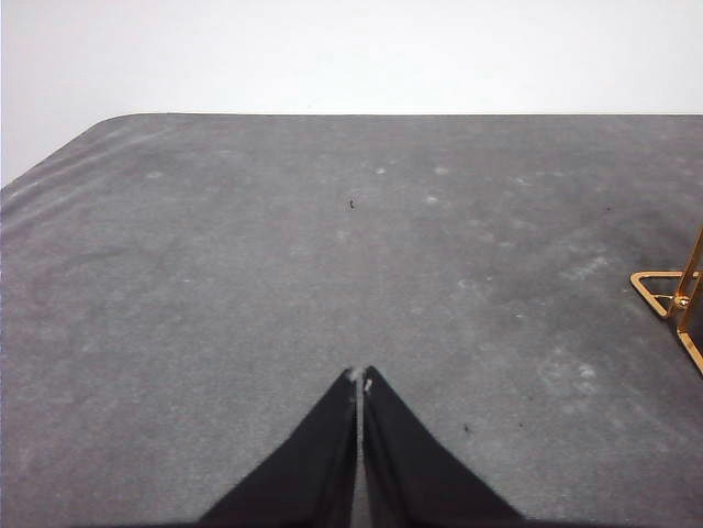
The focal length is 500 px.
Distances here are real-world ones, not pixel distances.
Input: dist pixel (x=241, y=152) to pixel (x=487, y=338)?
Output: Roughly 38.8 centimetres in a straight line.
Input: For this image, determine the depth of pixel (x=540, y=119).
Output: 67.3 centimetres or so.
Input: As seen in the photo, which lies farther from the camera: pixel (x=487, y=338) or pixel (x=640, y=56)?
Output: Pixel (x=640, y=56) is further away.
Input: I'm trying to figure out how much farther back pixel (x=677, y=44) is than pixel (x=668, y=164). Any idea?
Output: My estimate is 9.7 centimetres.
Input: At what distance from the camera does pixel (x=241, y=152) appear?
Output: I'd estimate 58.0 centimetres.
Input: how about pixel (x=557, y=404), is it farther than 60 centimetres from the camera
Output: No.
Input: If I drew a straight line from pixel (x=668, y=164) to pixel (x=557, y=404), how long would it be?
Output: Around 39.6 centimetres, point to point.
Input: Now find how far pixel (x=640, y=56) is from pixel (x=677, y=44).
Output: Just about 4.5 centimetres.
